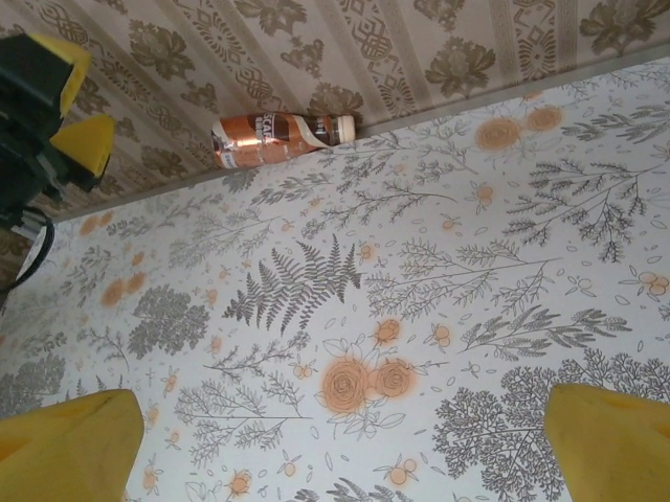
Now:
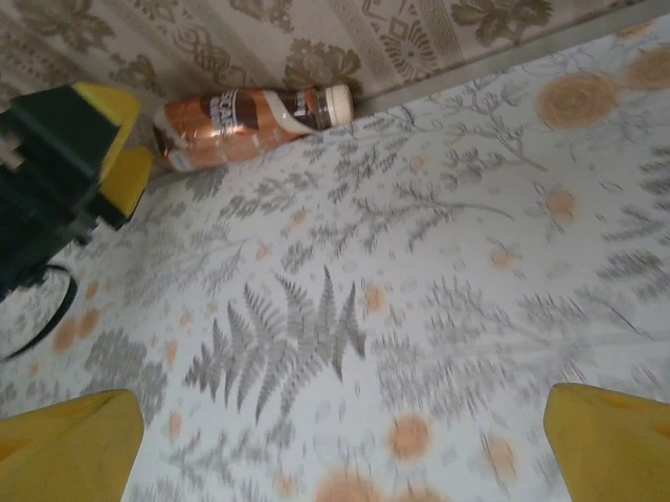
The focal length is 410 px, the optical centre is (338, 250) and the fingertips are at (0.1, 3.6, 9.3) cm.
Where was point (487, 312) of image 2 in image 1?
[438, 256]
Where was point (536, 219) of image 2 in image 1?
[470, 202]
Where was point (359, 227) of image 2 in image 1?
[358, 208]
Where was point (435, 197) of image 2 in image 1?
[410, 190]
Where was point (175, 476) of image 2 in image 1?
[217, 376]
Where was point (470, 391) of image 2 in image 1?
[426, 301]
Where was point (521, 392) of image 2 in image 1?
[455, 298]
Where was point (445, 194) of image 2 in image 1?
[416, 187]
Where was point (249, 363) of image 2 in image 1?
[276, 298]
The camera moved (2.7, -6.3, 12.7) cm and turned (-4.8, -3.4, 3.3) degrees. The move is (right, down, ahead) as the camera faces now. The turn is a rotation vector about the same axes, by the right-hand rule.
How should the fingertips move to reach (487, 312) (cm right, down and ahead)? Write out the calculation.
Match in image 1: (438, 256)
Lens distortion: small
Without the rotation = (438, 256) rotated by (4.8, 3.4, -3.3) degrees = (464, 215)
Shift in y = 215 - 312 = -97 px
Pixels from centre = 215 - 250 = -35 px
Depth = (focal length × move down - pixels from centre × move ahead) / shift = (410 × (-6.3) - (-35) × 12.7) / (-97) = (-2583 - (-444.5)) / (-97) = -2138.5 / (-97) = 22.0 cm
Right of the camera = (x - centre x) × depth / focal length = (487 - 338) × 22.0 / 410 = 8.0 cm
Down from the camera = (y - centre y) × depth / focal length = (312 - 250) × 22.0 / 410 = 3.3 cm
Offset = (right, down, depth) - fingertips = (8.0, 3.3, 22.0) - (0.1, 3.6, 9.3) = (7.9, -0.3, 12.7) cm
Between the fingers? no
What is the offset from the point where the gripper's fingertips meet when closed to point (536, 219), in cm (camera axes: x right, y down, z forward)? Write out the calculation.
Match in image 1: (470, 202)
Lens distortion: small
Without the rotation = (470, 202) rotated by (4.8, 3.4, -3.3) degrees = (495, 157)
Shift in y = 157 - 219 = -62 px
Pixels from centre = 157 - 250 = -93 px
Depth = (focal length × move down - pixels from centre × move ahead) / shift = (410 × (-6.3) - (-93) × 12.7) / (-62) = (-2583 - (-1181.1)) / (-62) = -1401.9 / (-62) = 22.6 cm
Right of the camera = (x - centre x) × depth / focal length = (536 - 338) × 22.6 / 410 = 10.9 cm
Down from the camera = (y - centre y) × depth / focal length = (219 - 250) × 22.6 / 410 = -1.7 cm
Offset = (right, down, depth) - fingertips = (10.9, -1.7, 22.6) - (0.1, 3.6, 9.3) = (10.8, -5.3, 13.3) cm
Between the fingers? no
